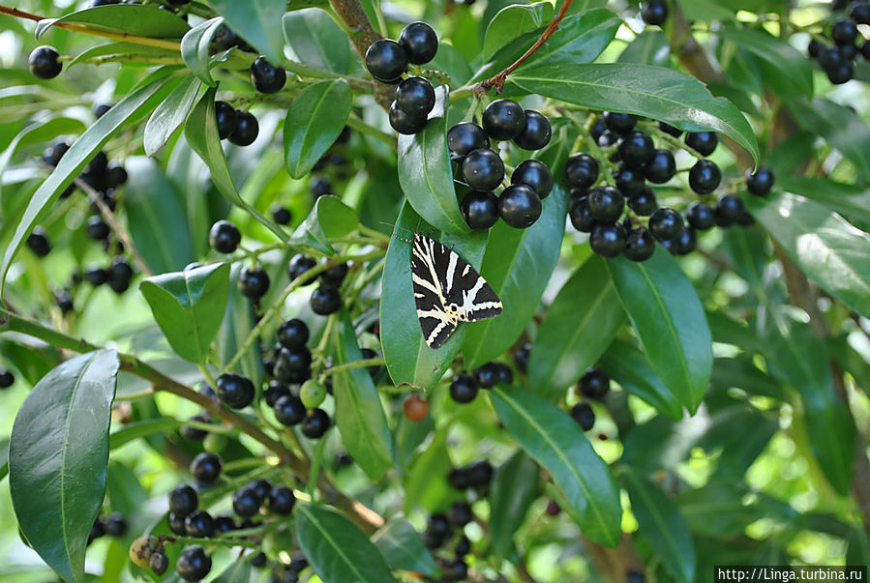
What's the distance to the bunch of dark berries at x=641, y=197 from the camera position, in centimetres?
I'd estimate 39.8 cm.
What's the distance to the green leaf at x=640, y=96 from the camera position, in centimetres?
I'd estimate 34.5 cm.
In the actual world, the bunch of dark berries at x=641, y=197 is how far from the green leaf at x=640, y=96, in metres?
Estimated: 0.059 m.
